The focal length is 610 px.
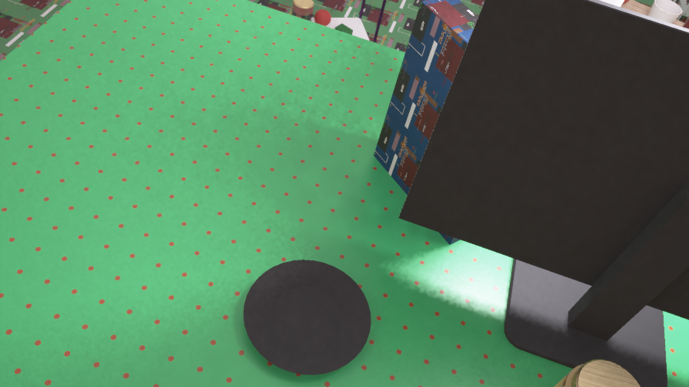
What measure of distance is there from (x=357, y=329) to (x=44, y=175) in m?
0.478

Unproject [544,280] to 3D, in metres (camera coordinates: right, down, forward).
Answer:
(0.282, 0.123, 0.865)

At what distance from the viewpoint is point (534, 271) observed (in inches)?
34.35

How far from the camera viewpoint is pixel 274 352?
0.723 m

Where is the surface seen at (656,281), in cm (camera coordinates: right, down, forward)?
(36.2, 10.2, 71.2)

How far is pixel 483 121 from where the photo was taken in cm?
65.6

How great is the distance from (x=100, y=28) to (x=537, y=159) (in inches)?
30.92

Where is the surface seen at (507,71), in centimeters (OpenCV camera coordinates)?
(16.1, -12.0, 60.4)

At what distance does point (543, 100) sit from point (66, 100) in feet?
2.313

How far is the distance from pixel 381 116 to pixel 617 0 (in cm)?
40.5

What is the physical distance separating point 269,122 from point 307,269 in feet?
0.950

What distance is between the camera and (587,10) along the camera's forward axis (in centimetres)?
53.8

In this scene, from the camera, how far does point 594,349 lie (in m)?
0.806

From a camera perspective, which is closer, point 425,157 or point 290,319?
point 425,157

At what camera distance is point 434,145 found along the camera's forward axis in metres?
0.699

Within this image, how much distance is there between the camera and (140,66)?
3.334 ft

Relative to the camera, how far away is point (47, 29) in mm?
1034

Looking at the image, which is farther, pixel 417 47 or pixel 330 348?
pixel 417 47

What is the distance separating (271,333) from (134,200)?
275mm

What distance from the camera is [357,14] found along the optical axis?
2.804 metres
